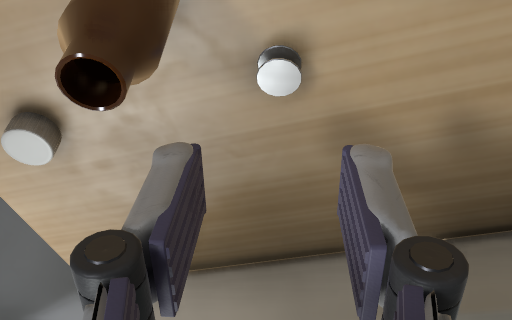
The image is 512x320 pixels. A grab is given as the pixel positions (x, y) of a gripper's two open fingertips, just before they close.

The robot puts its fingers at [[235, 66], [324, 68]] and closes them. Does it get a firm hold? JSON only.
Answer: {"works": true}

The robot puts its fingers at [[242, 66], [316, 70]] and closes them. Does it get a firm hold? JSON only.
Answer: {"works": true}

